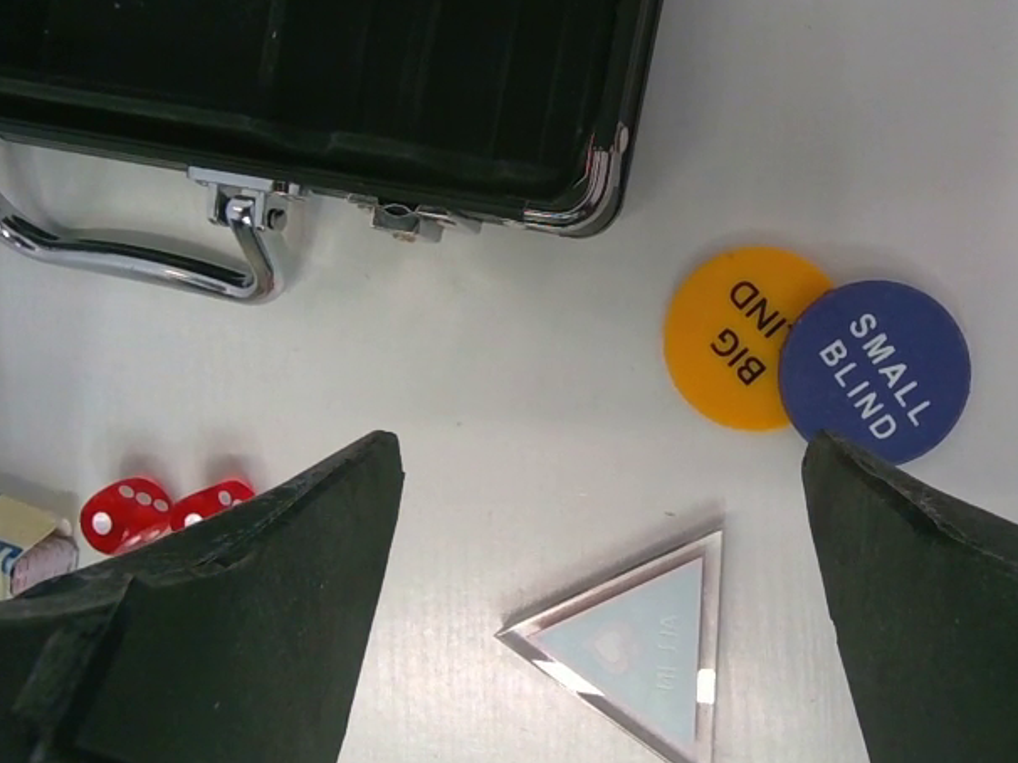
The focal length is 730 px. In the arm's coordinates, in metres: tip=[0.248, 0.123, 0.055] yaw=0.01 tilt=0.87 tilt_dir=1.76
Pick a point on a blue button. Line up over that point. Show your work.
Blue button: pixel (874, 370)
Going straight down, the gripper lands at: (642, 416)
Gap right in the image ≈ 0.060 m
Gap up in the image ≈ 0.013 m
Image right, in the arm's axes = (cos(yaw), sin(yaw)) = (cos(0.01), sin(0.01)) = (1.000, 0.010)
Image up, in the arm's axes = (-sin(yaw), cos(yaw)) = (-0.010, 1.000)
Move = gap right × image right + gap up × image up = 0.060 × (1.000, 0.010) + 0.013 × (-0.010, 1.000) = (0.060, 0.014) m
New position = tip + move = (0.248, 0.123) + (0.060, 0.014) = (0.308, 0.137) m
Distance to move = √(0.060² + 0.014²) = 0.062 m
Lined up to begin with (within 0.02 m)? 0.062 ≥ 0.02, so no
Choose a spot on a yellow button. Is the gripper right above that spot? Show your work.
Yellow button: pixel (739, 303)
Going straight down, the gripper lands at: (642, 416)
Gap right in the image ≈ 0.026 m
Gap up in the image ≈ 0.031 m
Image right, in the arm's axes = (cos(yaw), sin(yaw)) = (cos(0.01), sin(0.01)) = (1.000, 0.010)
Image up, in the arm's axes = (-sin(yaw), cos(yaw)) = (-0.010, 1.000)
Move = gap right × image right + gap up × image up = 0.026 × (1.000, 0.010) + 0.031 × (-0.010, 1.000) = (0.026, 0.031) m
New position = tip + move = (0.248, 0.123) + (0.026, 0.031) = (0.274, 0.154) m
Distance to move = √(0.026² + 0.031²) = 0.040 m
Lined up (within 0.02 m)? 0.040 ≥ 0.02, so no
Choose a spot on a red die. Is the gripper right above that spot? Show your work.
Red die: pixel (126, 508)
Going straight down, the gripper lands at: (642, 416)
Gap right in the image ≈ -0.155 m
Gap up in the image ≈ -0.031 m
Image right, in the arm's axes = (cos(yaw), sin(yaw)) = (cos(0.01), sin(0.01)) = (1.000, 0.010)
Image up, in the arm's axes = (-sin(yaw), cos(yaw)) = (-0.010, 1.000)
Move = gap right × image right + gap up × image up = -0.155 × (1.000, 0.010) + (-0.031) × (-0.010, 1.000) = (-0.155, -0.033) m
New position = tip + move = (0.248, 0.123) + (-0.155, -0.033) = (0.093, 0.090) m
Distance to move = √((-0.155)² + (-0.033)²) = 0.158 m
Lined up (within 0.02 m)? 0.158 ≥ 0.02, so no
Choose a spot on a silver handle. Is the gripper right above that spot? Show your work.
Silver handle: pixel (251, 210)
Going straight down, the gripper lands at: (642, 416)
Gap right in the image ≈ -0.098 m
Gap up in the image ≈ 0.054 m
Image right, in the arm's axes = (cos(yaw), sin(yaw)) = (cos(0.01), sin(0.01)) = (1.000, 0.010)
Image up, in the arm's axes = (-sin(yaw), cos(yaw)) = (-0.010, 1.000)
Move = gap right × image right + gap up × image up = -0.098 × (1.000, 0.010) + 0.054 × (-0.010, 1.000) = (-0.099, 0.053) m
New position = tip + move = (0.248, 0.123) + (-0.099, 0.053) = (0.149, 0.176) m
Distance to move = √((-0.099)² + 0.053²) = 0.112 m
Lined up (within 0.02 m)? 0.112 ≥ 0.02, so no
